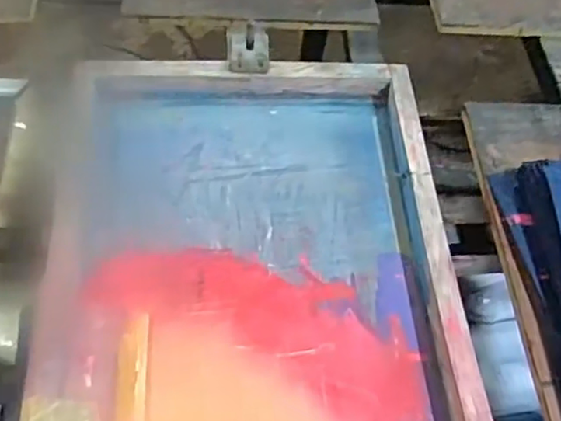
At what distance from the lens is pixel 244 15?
97.2 centimetres

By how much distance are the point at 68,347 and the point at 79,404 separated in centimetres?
5.7

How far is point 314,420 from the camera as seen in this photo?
1.977ft

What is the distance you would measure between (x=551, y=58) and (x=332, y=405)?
0.70m

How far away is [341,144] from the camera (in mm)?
836

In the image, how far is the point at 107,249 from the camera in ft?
2.17

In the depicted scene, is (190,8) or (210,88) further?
(190,8)

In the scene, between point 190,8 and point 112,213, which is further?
point 190,8

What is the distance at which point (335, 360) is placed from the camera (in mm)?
641

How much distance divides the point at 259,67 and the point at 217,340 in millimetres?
390

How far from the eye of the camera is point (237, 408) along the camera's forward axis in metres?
0.60

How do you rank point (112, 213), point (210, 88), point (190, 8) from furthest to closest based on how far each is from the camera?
1. point (190, 8)
2. point (210, 88)
3. point (112, 213)

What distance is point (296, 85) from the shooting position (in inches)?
33.53

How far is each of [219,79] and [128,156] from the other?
18.7 centimetres

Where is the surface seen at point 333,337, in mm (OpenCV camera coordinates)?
(59, 142, 655)

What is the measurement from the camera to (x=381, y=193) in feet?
2.57

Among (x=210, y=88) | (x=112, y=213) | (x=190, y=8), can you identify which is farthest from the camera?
(x=190, y=8)

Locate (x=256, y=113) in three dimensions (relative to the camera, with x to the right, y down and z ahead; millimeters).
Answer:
(-34, -131, 843)

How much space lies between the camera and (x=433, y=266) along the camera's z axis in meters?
0.68

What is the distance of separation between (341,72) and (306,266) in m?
0.31

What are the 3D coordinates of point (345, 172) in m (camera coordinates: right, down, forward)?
(0.086, -0.049, 0.807)

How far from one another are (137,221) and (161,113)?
0.546 ft
